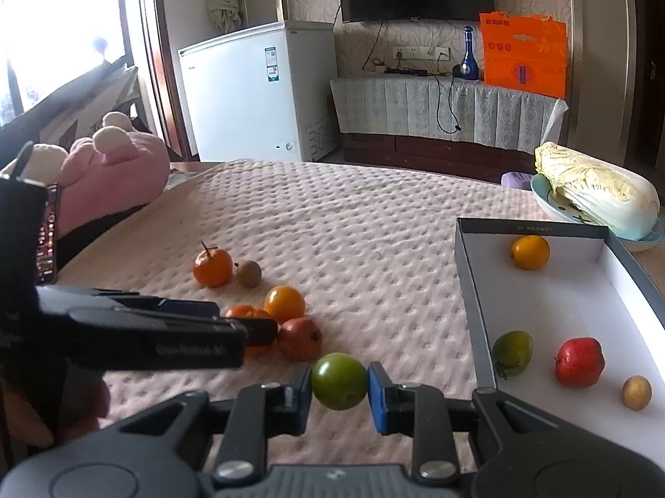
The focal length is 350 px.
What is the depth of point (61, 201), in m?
0.386
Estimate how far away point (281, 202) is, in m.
0.456
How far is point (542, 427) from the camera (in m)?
0.067
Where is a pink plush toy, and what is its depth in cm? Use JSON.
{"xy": [117, 163], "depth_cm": 42.9}
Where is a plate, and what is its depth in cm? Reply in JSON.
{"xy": [546, 200], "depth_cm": 34.8}
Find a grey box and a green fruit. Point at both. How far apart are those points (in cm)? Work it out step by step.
Grey box: at (472, 297), depth ≈ 22.9 cm
Green fruit: at (338, 380), depth ≈ 12.9 cm
Gap in the image plane ≈ 9.8 cm
Depth gap = 22.9 − 12.9 = 10.0 cm
Total distance = √(gap in the image plane² + depth gap²) = √(9.8² + 10.0²) = 14.0 cm
